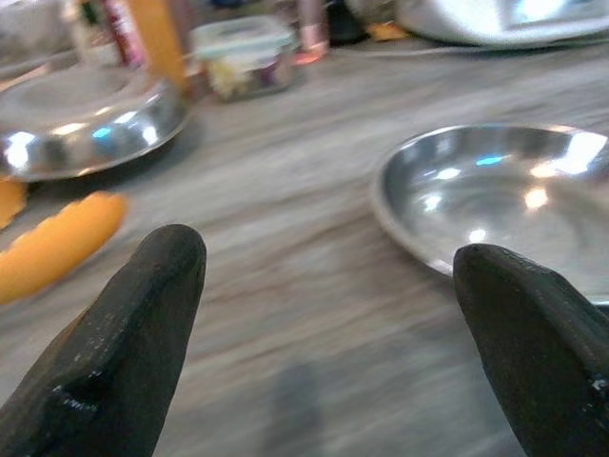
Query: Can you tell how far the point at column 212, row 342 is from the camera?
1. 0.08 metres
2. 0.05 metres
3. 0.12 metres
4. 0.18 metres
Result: 4
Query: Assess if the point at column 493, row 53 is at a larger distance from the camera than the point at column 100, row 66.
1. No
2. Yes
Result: 2
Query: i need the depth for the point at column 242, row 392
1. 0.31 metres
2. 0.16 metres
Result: 2
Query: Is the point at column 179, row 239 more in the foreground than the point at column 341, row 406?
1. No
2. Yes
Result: 2
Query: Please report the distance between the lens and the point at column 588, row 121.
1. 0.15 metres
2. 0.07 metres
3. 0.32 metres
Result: 3
